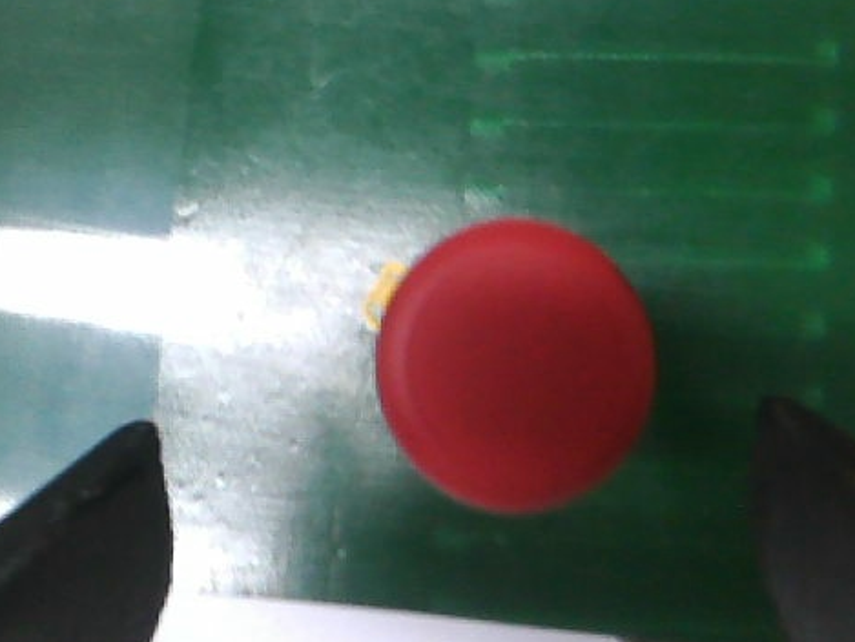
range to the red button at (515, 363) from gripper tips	2.4 cm
